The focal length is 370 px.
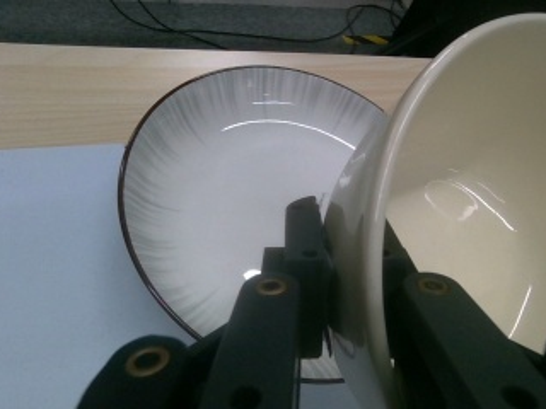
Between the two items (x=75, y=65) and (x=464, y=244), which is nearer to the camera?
(x=464, y=244)

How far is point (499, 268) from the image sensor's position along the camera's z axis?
0.12 metres

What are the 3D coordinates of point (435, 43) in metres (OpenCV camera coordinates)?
(0.543, -0.537, 1.194)

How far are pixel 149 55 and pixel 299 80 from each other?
11.8 cm

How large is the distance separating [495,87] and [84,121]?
0.742 feet

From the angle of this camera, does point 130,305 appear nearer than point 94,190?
Yes

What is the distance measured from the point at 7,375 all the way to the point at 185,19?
1311 mm

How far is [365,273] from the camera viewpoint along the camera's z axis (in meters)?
0.07

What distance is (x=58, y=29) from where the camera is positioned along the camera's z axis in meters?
1.08

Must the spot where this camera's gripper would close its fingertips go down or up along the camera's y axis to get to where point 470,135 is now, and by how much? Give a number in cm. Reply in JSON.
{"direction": "up", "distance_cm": 2.9}

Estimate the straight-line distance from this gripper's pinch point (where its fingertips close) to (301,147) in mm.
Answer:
127

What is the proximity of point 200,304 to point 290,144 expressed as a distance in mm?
114

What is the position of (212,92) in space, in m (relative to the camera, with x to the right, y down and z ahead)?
(-0.034, -0.064, 0.212)

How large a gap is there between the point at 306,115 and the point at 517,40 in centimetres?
16.0

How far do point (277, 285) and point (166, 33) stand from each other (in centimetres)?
129.6

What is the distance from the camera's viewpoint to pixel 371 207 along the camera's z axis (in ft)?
0.23

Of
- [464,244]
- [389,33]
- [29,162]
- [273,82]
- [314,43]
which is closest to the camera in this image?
[464,244]

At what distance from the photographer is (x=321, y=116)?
0.783 ft

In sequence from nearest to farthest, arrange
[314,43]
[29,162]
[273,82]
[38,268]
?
[38,268] < [29,162] < [273,82] < [314,43]

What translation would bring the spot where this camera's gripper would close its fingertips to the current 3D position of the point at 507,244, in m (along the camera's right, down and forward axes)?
(0.064, 0.007, 0.011)

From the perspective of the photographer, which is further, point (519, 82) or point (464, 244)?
point (464, 244)

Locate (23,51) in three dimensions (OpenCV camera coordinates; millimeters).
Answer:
(-161, -99, 246)

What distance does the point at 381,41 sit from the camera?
1498 millimetres

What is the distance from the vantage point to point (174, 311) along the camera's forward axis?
5.65 inches

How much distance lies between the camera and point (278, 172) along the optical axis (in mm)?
219

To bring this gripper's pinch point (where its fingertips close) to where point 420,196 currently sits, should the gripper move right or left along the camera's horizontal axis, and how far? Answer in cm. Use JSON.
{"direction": "right", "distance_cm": 3.7}

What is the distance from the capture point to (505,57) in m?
0.09
